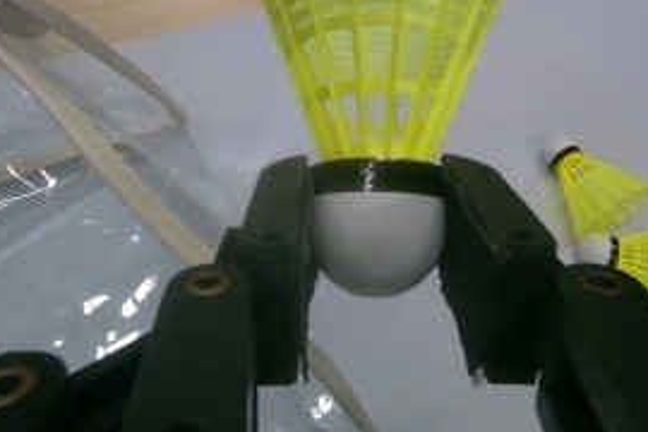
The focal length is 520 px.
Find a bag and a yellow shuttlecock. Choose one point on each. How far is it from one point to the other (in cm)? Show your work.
Bag: pixel (18, 198), depth ≈ 33.1 cm
Yellow shuttlecock: pixel (608, 195), depth ≈ 37.0 cm
Offset in the image plane ≈ 39.9 cm
Depth offset = 37.0 - 33.1 = 3.9 cm
Total distance = √(offset in the image plane² + depth offset²) = √(39.9² + 3.9²) = 40.1 cm
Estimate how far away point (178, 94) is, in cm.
38.6
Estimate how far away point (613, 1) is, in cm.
53.9
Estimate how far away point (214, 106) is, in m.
0.39
